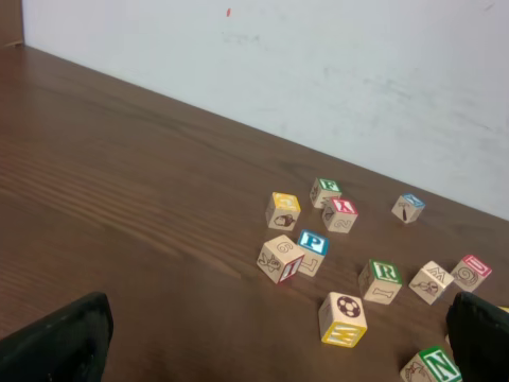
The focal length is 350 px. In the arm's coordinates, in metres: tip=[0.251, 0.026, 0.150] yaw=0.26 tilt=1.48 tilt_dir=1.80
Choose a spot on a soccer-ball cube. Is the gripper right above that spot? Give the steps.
Soccer-ball cube: at (344, 317)
Spot straight below the gripper: below the image
Offset right in the image ≈ 0.099 m
Offset up in the image ≈ 0.121 m
Image right, in the arm's axes = (cos(yaw), sin(yaw)) = (cos(0.26), sin(0.26)) = (0.966, 0.257)
Image up, in the arm's axes = (-sin(yaw), cos(yaw)) = (-0.257, 0.966)
Move = offset right * image right + offset up * image up = 0.099 * (0.966, 0.257) + 0.121 * (-0.257, 0.966) = (0.065, 0.142) m
Target = tip + move = (0.251, 0.026) + (0.065, 0.142) = (0.316, 0.168) m
Distance to move = sqrt(0.065^2 + 0.142^2) = 0.156 m
Lined up (within 0.02 m)? 0.156 >= 0.02, so no
